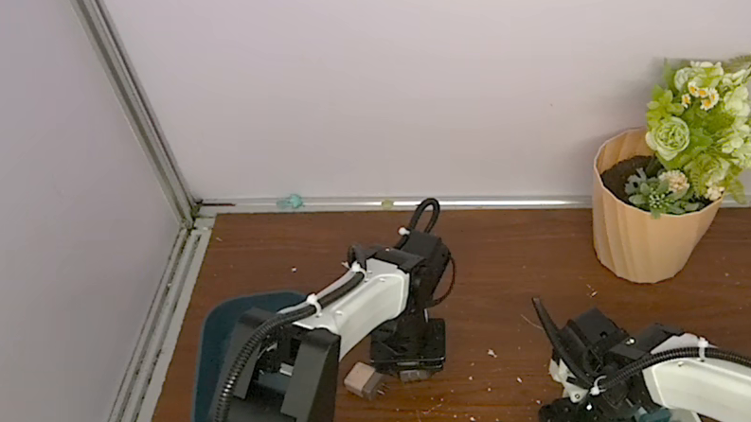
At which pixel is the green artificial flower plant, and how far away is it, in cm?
(704, 129), 94.3 cm
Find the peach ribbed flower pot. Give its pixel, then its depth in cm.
(634, 242), 103.4 cm
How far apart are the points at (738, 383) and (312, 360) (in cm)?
36.1
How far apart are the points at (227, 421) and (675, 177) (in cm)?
69.6
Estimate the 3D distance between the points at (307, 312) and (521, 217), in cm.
65.4
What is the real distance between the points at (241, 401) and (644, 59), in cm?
76.3
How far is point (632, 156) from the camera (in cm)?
111.7
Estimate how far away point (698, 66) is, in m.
0.947
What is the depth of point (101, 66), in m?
1.004
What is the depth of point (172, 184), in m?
1.202
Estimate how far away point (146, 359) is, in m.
1.082
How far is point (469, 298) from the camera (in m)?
1.110
